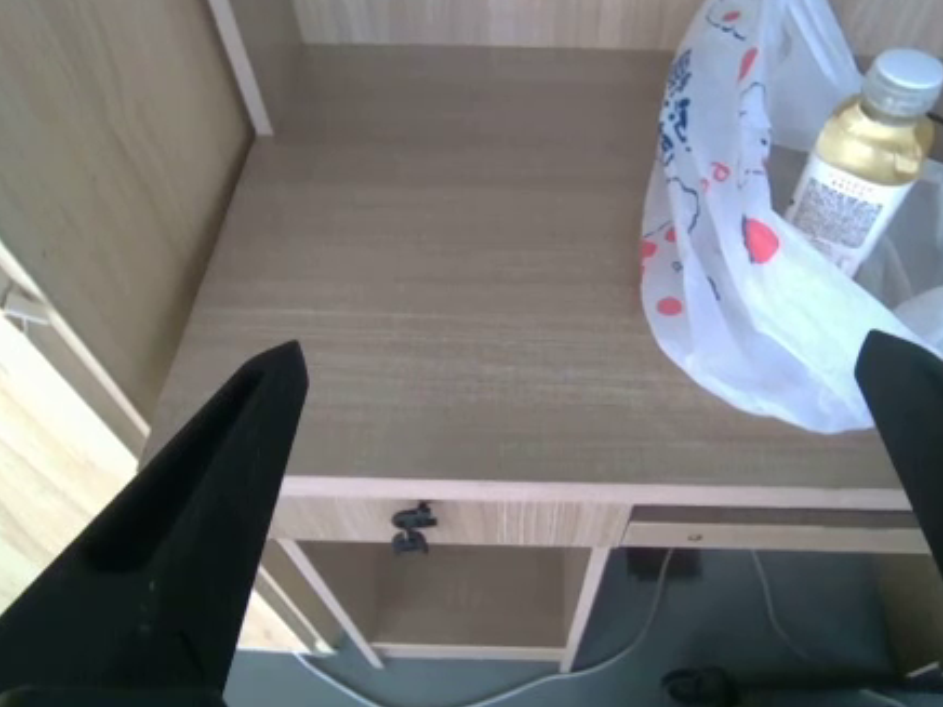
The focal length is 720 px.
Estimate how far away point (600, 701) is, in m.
1.04
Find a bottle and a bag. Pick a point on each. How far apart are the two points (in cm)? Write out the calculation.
Bottle: pixel (861, 174), depth ≈ 41.7 cm
Bag: pixel (760, 314), depth ≈ 43.6 cm
Gap across the image ≈ 9.7 cm
Depth gap = 43.6 - 41.7 = 1.9 cm
Total distance = √(gap across the image² + depth gap²) = √(9.7² + 1.9²) = 9.9 cm
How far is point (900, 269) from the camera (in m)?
0.52
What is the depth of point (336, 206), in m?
0.57
